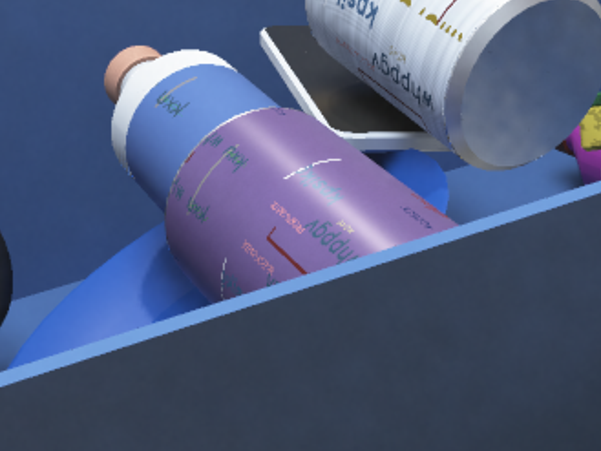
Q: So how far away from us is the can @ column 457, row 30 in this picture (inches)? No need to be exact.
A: 17
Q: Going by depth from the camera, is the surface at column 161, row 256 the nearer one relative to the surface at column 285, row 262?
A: No.
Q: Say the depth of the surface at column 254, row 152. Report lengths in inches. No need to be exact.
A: 14
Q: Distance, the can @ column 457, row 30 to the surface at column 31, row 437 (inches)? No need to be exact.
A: 11
